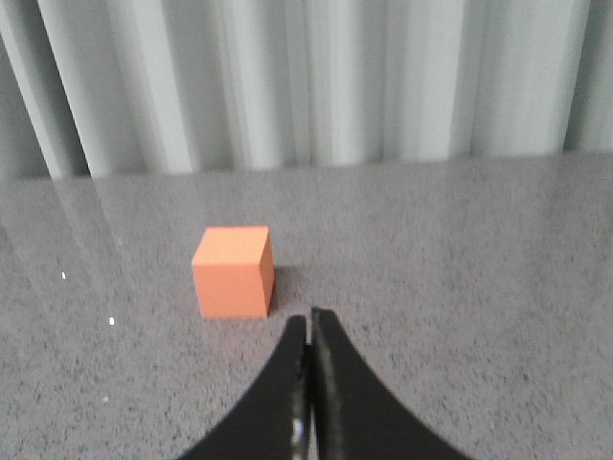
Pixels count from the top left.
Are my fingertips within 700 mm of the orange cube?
yes
